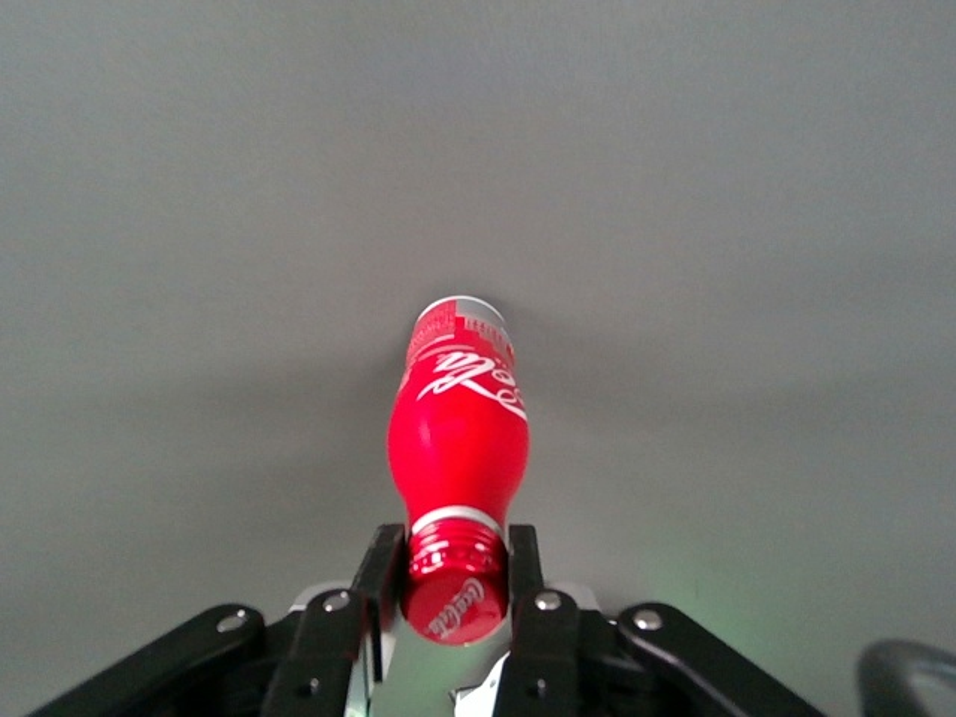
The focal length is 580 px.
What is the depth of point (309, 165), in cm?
28.2
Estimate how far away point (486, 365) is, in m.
0.215
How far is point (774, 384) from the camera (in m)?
0.341
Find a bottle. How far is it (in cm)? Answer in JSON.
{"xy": [459, 421], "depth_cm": 18.4}
